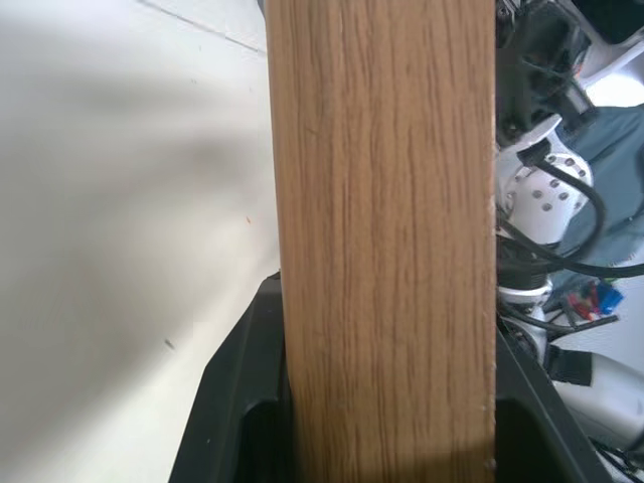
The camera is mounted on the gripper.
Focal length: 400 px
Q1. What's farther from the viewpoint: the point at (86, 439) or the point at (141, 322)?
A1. the point at (141, 322)

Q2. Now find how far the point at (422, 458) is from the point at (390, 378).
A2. about 1.3cm

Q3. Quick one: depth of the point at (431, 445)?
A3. about 5.9cm

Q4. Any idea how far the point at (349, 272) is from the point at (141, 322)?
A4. about 16.4cm

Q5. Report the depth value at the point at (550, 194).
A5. about 26.9cm

